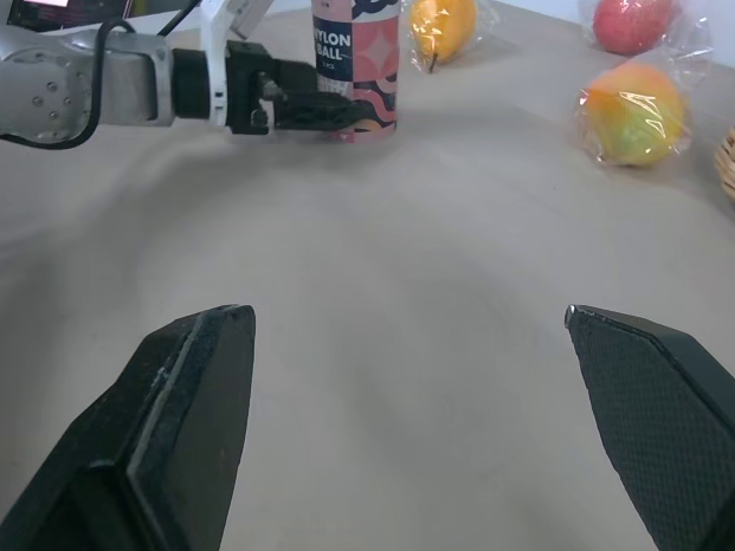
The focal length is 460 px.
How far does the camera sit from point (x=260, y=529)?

approximately 0.162 meters

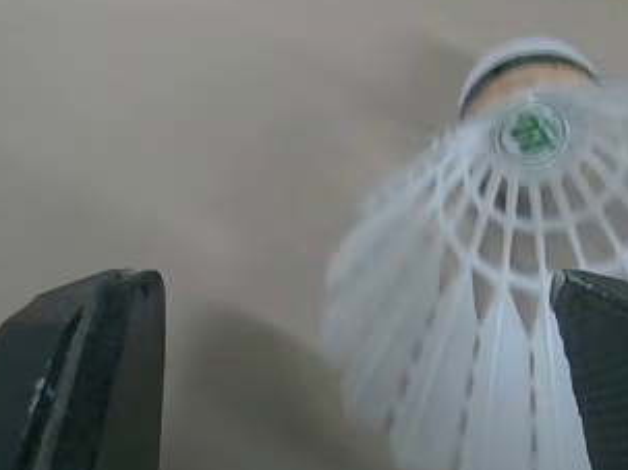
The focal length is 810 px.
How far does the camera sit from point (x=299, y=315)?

approximately 0.119 meters

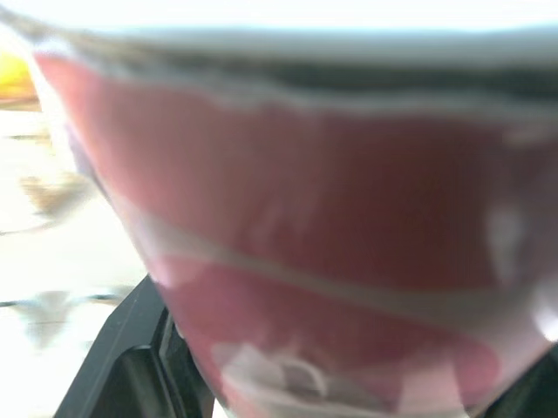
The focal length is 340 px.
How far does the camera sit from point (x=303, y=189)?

approximately 0.042 meters

